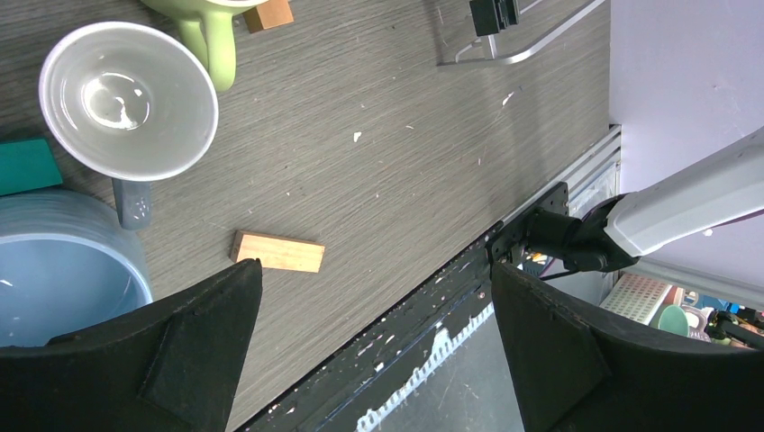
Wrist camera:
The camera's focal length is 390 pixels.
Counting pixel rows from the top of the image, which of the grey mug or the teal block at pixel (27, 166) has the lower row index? The grey mug.
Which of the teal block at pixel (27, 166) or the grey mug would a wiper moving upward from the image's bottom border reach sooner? The teal block.
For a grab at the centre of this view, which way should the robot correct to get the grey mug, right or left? Left.
